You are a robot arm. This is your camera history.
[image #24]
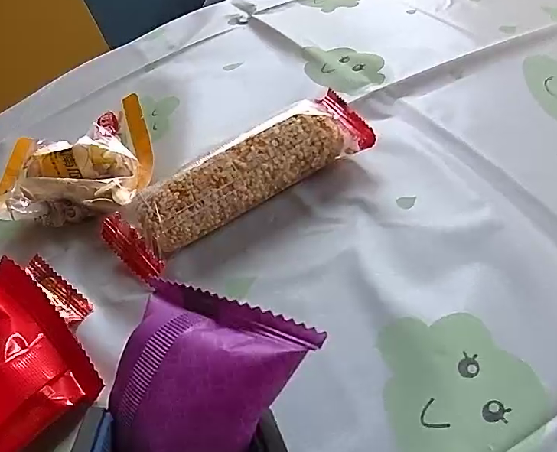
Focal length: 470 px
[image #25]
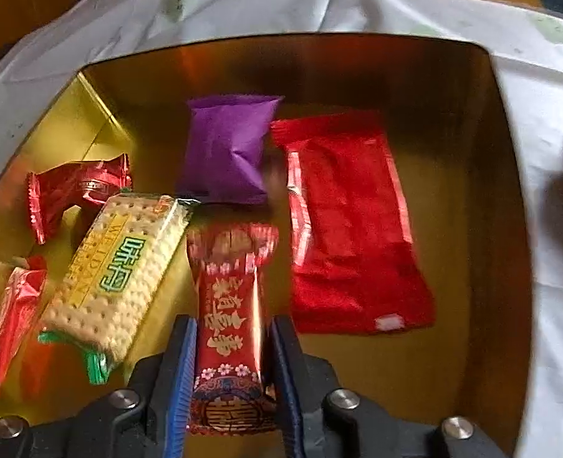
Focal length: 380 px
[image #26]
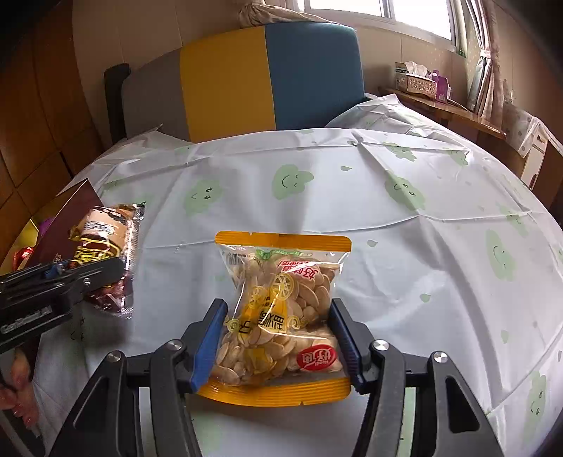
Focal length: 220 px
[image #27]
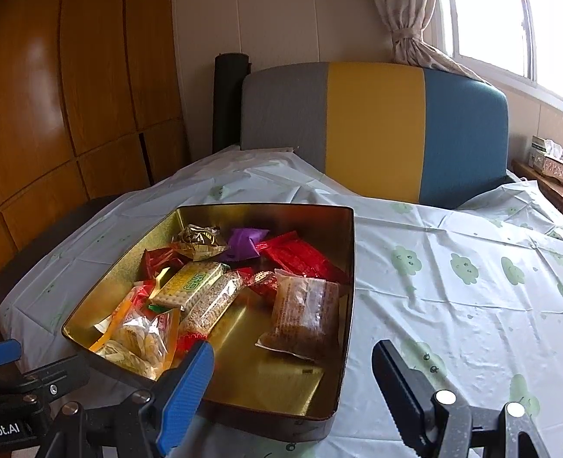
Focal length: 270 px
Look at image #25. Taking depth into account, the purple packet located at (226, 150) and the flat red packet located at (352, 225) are 7.4 cm apart.
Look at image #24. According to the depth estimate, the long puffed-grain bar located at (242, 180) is 18.4 cm from the camera.
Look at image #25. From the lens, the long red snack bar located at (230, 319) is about 11.6 cm away.
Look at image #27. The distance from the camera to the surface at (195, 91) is 140.1 cm.
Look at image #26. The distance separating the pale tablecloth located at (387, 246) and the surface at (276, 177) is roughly 14.4 cm.
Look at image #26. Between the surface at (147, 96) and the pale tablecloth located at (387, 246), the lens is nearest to the pale tablecloth located at (387, 246).
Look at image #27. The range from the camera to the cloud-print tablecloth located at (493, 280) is 28.7 cm.
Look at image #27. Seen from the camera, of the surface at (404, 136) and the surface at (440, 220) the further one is the surface at (404, 136).
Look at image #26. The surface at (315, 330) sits 9.7 cm from the camera.
